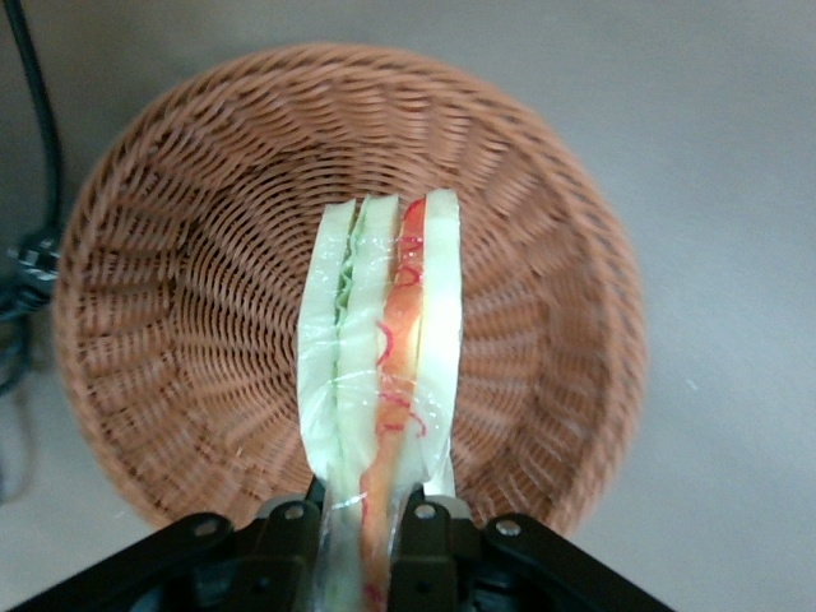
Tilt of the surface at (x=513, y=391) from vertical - 85°
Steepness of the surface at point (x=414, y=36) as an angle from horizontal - 0°
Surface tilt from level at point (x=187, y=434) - 57°
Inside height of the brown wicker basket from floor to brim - 0.046 meters
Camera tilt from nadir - 14°
